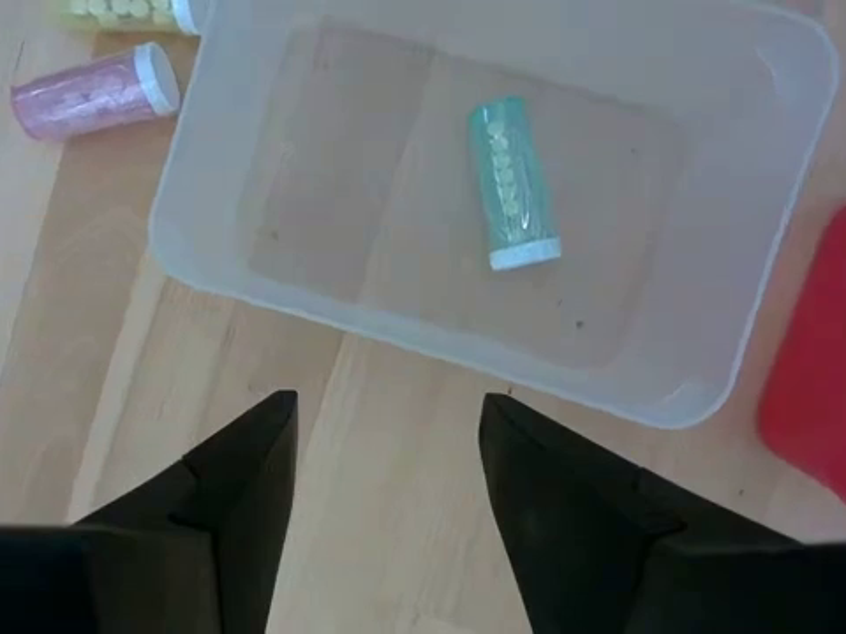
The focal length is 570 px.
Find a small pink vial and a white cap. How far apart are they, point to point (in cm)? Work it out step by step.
Small pink vial: pixel (97, 92), depth ≈ 22.8 cm
White cap: pixel (526, 254), depth ≈ 20.8 cm
Offset across the image ≈ 17.8 cm
Depth offset = 22.8 − 20.8 = 2.0 cm
Total distance = √(offset across the image² + depth offset²) = √(17.8² + 2.0²) = 17.9 cm
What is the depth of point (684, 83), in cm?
21.6
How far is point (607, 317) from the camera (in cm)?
23.4
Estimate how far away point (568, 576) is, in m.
0.072
